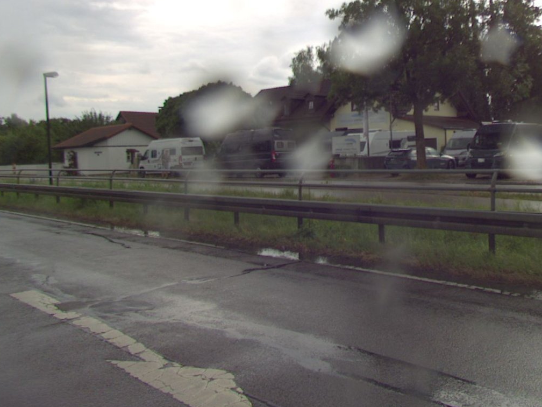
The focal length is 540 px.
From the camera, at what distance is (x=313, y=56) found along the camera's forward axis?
74.5 meters

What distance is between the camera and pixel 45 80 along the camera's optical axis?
1005 inches

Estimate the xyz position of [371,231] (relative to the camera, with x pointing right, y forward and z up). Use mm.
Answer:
(1845, 9714, -500)

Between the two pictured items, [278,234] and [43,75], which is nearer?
[278,234]

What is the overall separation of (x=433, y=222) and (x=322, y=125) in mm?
37409

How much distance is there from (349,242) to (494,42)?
15.9 metres

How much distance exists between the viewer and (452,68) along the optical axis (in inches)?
803

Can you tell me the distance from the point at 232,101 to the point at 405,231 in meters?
32.6

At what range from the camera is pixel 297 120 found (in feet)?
152

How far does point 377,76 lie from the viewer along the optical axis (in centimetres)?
2280

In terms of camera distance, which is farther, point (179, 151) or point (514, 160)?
point (179, 151)

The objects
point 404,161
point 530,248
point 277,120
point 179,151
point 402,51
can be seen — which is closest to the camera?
point 530,248

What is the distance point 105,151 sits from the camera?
174 feet

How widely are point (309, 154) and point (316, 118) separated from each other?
401 inches

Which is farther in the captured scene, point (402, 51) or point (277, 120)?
point (277, 120)

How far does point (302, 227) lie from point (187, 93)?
35.2 metres

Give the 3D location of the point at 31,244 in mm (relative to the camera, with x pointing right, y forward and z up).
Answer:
(-4430, 10907, -702)

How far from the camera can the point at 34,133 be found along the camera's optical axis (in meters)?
66.4

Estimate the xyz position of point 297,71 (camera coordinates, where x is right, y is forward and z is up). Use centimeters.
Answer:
(363, 7319, 1772)

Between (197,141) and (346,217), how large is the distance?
2992 cm

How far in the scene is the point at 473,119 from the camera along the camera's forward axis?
45064 mm

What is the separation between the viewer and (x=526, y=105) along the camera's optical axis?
46.4 m

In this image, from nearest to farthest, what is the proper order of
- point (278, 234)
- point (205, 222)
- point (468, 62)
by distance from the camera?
point (278, 234)
point (205, 222)
point (468, 62)
